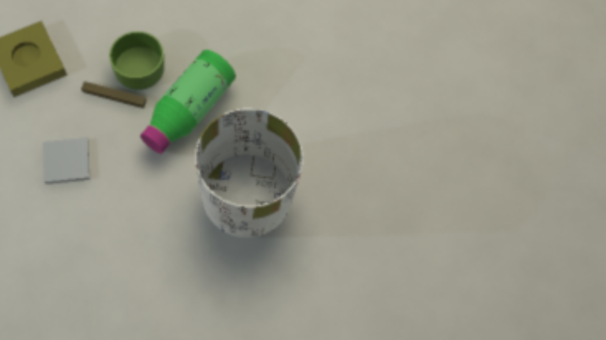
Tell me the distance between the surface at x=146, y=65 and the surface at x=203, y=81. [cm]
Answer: About 9.2 cm
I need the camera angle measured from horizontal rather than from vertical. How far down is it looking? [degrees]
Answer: About 66°
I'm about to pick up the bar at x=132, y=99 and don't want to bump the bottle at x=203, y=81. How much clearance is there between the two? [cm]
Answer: About 2.1 cm
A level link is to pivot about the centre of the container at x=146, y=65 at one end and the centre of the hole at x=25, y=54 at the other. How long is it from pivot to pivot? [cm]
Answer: About 12.4 cm
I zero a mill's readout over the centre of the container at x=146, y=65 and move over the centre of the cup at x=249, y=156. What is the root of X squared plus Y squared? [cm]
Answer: About 19.5 cm
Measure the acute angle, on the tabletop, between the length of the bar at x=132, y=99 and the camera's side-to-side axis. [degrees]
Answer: About 14°
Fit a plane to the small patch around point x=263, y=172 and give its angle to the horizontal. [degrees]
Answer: About 0°
